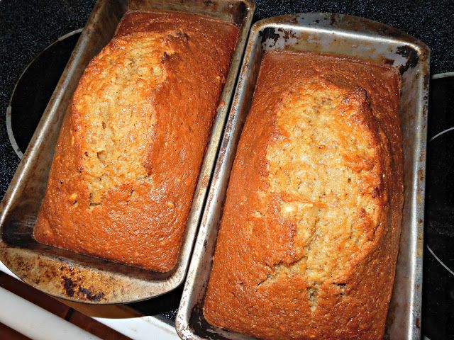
The true width of the golden brown bread crust seen at 136,139 is 107 mm.
Lengthwise, the golden brown bread crust seen at 136,139 comes in at around 195 mm.
